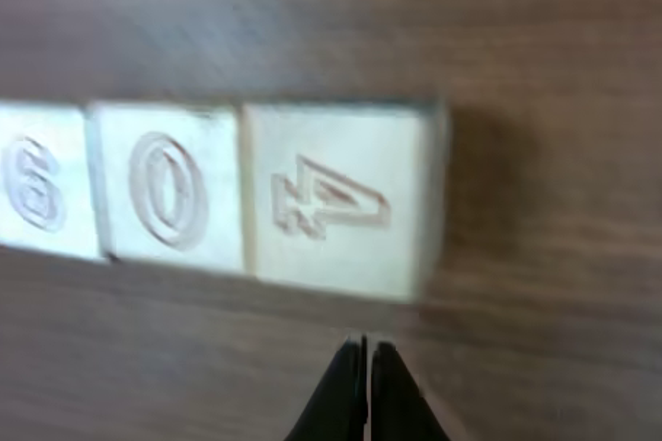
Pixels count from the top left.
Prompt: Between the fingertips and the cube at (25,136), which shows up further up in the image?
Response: the cube at (25,136)

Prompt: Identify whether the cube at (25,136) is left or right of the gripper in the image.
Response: left

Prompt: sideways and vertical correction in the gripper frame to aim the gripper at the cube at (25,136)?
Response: left by 6.5 centimetres, up by 4.4 centimetres

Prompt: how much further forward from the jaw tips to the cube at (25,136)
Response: 1.3 centimetres

